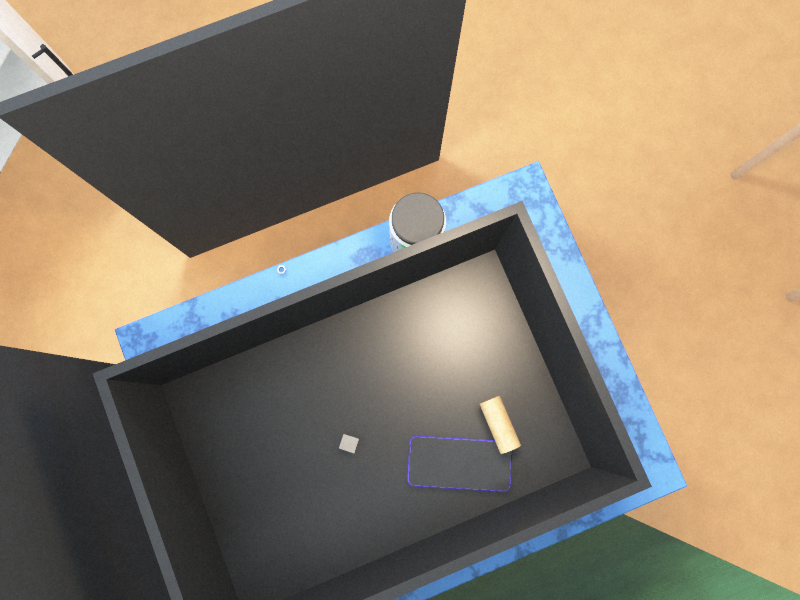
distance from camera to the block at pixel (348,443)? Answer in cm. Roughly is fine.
110 cm.
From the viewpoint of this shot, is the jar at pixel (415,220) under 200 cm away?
Yes.
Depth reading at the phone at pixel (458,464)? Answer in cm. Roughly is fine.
111 cm.
